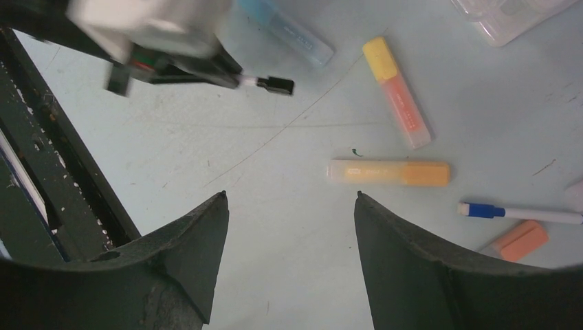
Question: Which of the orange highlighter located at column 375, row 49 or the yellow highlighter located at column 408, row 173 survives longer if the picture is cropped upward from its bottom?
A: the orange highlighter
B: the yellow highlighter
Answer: A

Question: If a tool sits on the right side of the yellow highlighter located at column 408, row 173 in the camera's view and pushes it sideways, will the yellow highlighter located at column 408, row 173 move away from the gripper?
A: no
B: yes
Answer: A

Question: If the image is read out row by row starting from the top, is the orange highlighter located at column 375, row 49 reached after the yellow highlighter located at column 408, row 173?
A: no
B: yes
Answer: A

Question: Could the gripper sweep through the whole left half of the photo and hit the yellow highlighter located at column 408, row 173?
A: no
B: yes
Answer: A

